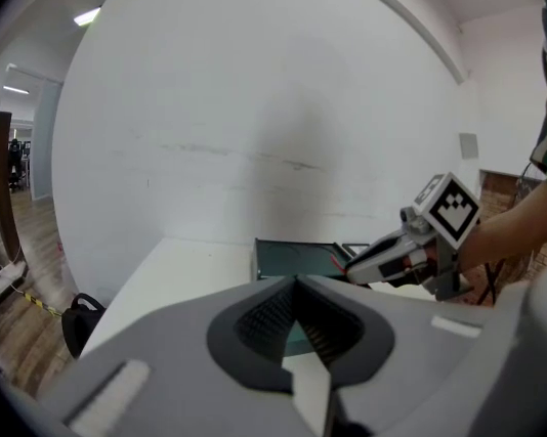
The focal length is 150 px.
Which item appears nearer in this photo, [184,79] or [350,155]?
[184,79]

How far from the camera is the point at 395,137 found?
481 millimetres

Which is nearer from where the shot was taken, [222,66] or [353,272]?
[353,272]

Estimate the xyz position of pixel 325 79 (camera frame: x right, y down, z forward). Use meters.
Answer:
(0.159, -0.451, 0.367)

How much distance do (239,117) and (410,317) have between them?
490mm

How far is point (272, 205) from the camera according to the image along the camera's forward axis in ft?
1.59

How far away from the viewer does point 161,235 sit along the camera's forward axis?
1.466ft

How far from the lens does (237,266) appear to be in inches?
16.00

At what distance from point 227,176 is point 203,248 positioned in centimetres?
22.5

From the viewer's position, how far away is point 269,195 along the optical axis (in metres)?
0.47

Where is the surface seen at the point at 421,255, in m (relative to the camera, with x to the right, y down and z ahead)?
(0.171, 0.048, 0.134)

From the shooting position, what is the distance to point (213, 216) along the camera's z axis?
46.1cm

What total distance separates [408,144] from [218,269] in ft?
2.91

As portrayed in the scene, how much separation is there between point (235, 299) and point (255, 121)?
44.7cm

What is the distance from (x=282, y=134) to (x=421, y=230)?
413mm

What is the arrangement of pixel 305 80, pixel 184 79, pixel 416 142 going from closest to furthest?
pixel 184 79 → pixel 305 80 → pixel 416 142

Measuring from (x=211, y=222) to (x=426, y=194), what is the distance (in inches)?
19.72

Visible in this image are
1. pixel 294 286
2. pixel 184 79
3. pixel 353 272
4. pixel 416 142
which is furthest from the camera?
pixel 416 142

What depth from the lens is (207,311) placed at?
2.45 inches

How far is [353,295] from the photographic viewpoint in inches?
2.79

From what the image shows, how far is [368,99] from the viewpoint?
410 millimetres

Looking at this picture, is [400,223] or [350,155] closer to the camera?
[350,155]

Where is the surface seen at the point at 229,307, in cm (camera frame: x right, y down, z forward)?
(-2.0, 4.1, 6.6)
